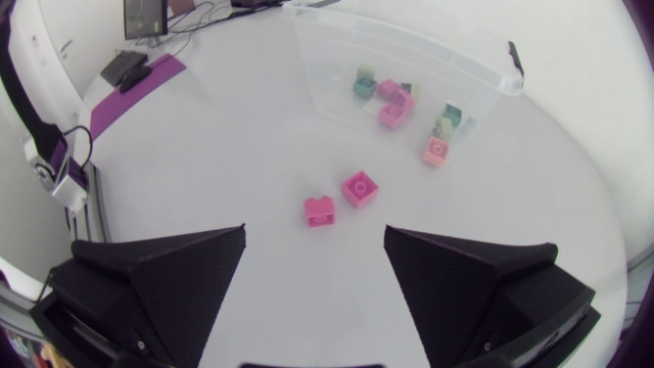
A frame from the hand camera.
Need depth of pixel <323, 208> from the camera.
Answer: 9.5 inches
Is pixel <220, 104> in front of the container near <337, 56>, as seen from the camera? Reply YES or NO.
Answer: NO
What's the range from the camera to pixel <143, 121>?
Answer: 15.9 inches
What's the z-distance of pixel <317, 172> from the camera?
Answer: 12.0 inches
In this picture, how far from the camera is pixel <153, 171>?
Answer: 12.6 inches
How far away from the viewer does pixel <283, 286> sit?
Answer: 8.8 inches
